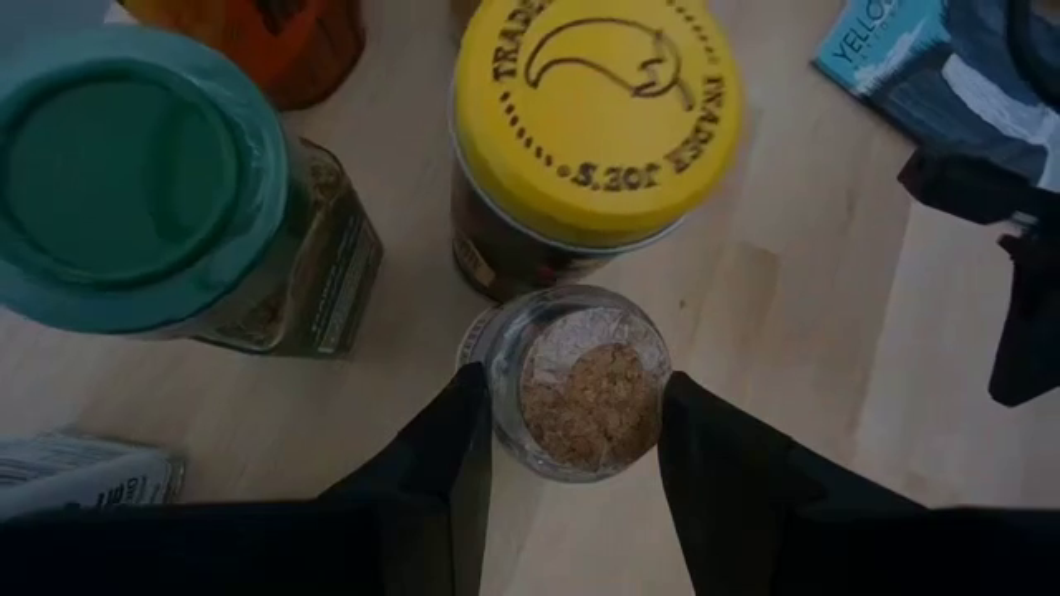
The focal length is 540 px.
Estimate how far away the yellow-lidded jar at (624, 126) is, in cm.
8.7
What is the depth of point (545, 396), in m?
0.096
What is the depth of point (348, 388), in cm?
17.6
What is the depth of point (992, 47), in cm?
40.3
